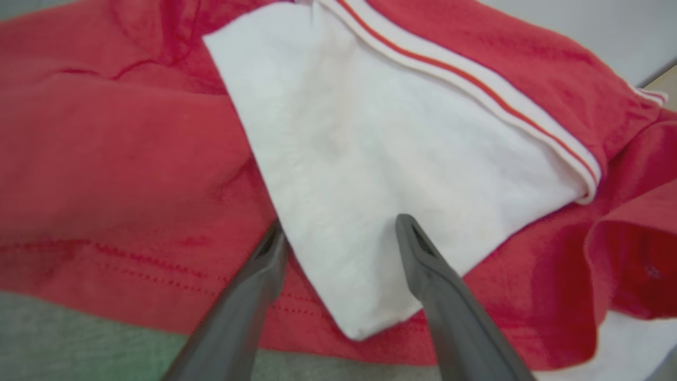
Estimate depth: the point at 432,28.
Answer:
The z-distance from the camera to the point at 432,28 is 128 millimeters.
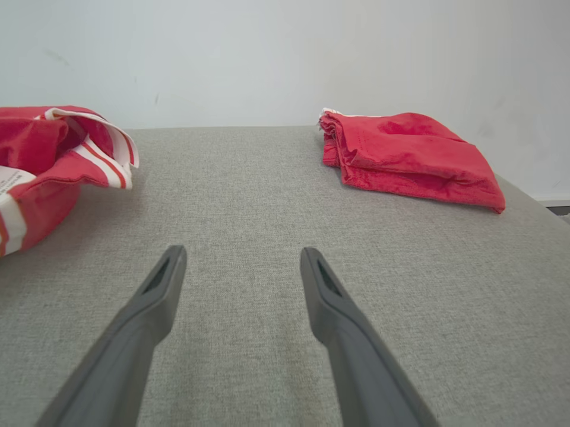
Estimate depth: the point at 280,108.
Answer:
The z-distance from the camera to the point at 280,108 is 607 millimeters.
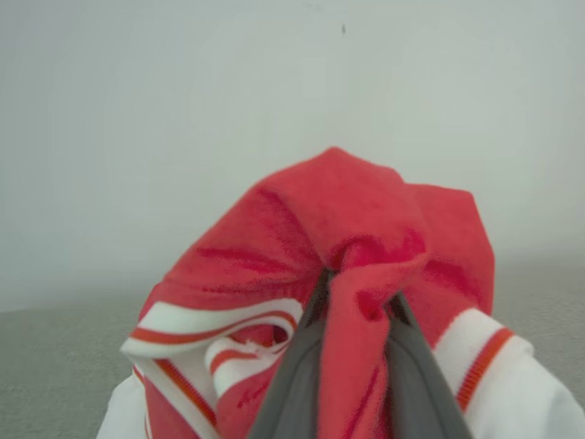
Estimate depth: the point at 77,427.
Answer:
The z-distance from the camera to the point at 77,427 is 250 millimeters.
